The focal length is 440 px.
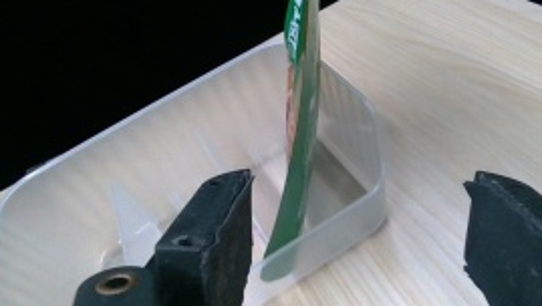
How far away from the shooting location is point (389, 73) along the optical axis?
411mm

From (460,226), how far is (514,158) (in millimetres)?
70

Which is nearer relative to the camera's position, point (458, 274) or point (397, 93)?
point (458, 274)

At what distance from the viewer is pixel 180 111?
1.109ft

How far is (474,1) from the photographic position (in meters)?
0.443

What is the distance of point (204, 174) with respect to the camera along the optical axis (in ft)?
1.218

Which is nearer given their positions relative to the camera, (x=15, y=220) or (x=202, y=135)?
(x=15, y=220)

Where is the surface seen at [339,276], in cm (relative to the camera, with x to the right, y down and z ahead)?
(4.6, 8.2, 28.5)

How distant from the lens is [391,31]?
0.457 meters

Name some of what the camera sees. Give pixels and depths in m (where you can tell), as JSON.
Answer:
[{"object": "bin", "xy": [95, 178], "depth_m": 0.339}, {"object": "packet", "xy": [301, 109]}]

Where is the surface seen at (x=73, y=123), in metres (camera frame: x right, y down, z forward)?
(-0.417, -0.062, 0.984)

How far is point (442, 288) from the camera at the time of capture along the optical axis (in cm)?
25.3

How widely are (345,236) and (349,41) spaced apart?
0.859ft

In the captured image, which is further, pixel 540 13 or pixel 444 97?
pixel 540 13

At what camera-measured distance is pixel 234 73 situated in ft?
1.113

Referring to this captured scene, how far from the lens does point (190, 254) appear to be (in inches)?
2.57

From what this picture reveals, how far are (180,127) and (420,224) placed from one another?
191mm

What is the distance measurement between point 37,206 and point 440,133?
0.993ft
